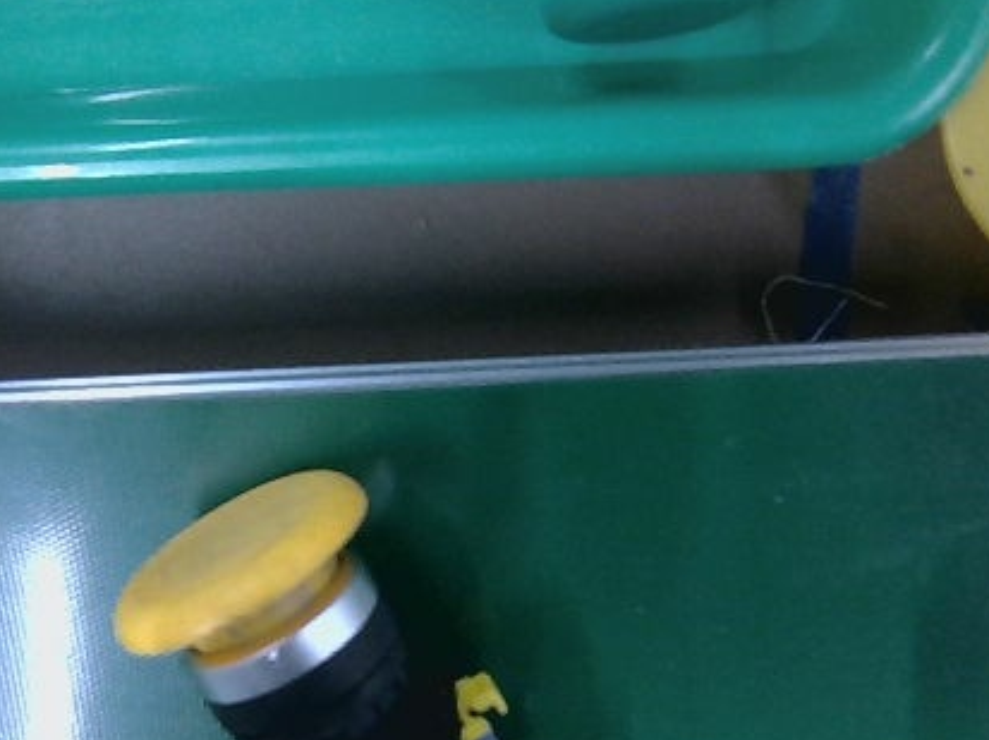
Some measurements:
Q: Please tell me the depth of the yellow button as seen from the camera. Report lengths in m.
A: approx. 0.153 meters
